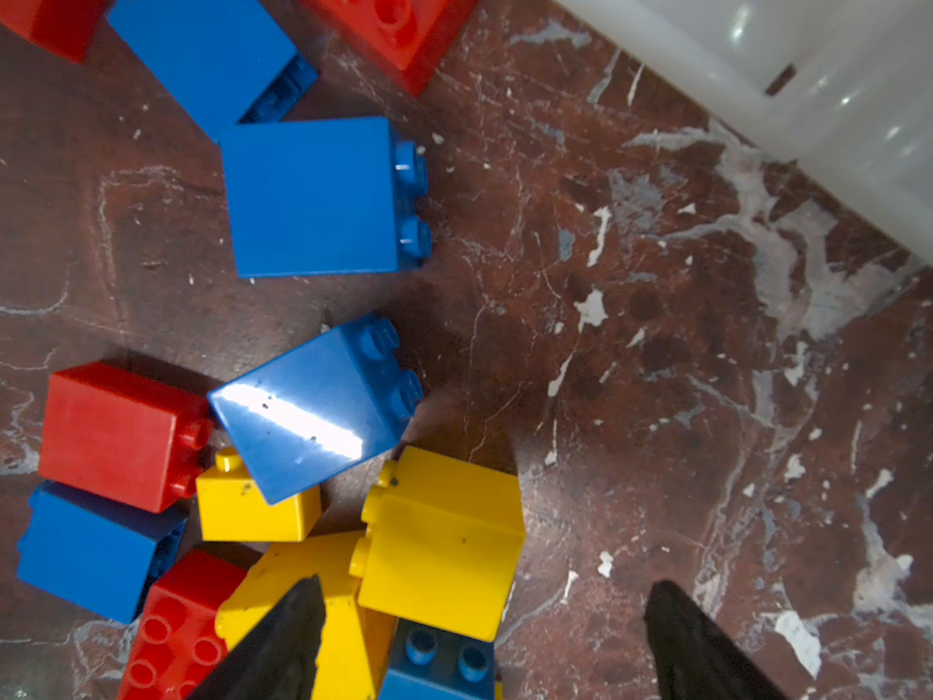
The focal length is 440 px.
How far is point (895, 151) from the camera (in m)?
0.09
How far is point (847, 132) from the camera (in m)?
0.09
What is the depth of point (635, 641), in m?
0.15
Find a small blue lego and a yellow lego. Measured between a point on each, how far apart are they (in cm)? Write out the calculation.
Small blue lego: pixel (436, 677), depth: about 12.4 cm
Yellow lego: pixel (442, 538), depth: about 11.5 cm
Difference in the image plane: about 4.1 cm
Depth difference = 12.4 - 11.5 = 0.9 cm
Total distance = sqrt(difference in the image plane^2 + depth difference^2) = sqrt(4.1^2 + 0.9^2) = 4.2 cm
